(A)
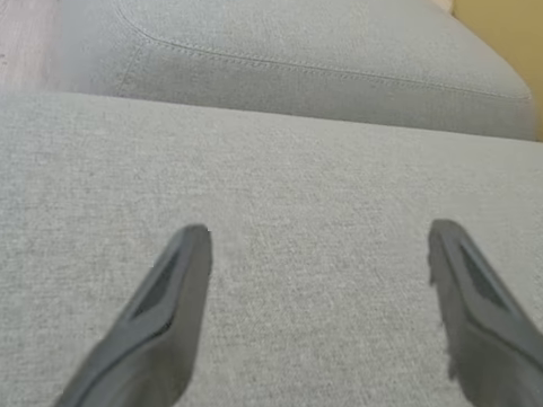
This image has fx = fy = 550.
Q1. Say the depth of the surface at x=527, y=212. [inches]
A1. About 12.3 inches from the camera.

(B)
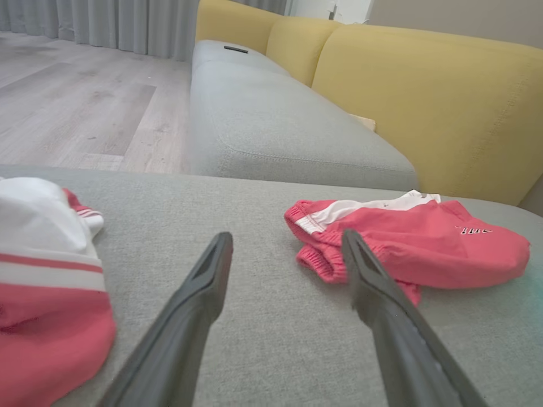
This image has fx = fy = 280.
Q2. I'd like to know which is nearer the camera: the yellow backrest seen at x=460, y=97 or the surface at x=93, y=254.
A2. The surface at x=93, y=254, it seems.

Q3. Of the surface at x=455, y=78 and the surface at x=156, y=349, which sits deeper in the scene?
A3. Farther: the surface at x=455, y=78

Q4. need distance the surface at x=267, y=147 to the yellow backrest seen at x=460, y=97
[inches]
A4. That's roughly 20.5 inches.

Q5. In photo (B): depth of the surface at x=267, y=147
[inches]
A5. That's 23.1 inches.

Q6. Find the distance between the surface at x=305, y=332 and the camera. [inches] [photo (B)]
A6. Roughly 7.3 inches from the viewpoint.

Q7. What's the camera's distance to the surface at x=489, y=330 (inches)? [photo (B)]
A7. About 8.5 inches.

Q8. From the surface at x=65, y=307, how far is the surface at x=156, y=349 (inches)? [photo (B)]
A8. approx 4.4 inches

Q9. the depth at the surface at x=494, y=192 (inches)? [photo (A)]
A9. It's about 12.9 inches away.

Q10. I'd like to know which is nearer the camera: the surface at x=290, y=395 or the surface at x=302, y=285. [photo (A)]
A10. The surface at x=290, y=395 is nearer the lens.

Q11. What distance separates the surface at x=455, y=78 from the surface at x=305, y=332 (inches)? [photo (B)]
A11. It's about 31.8 inches.

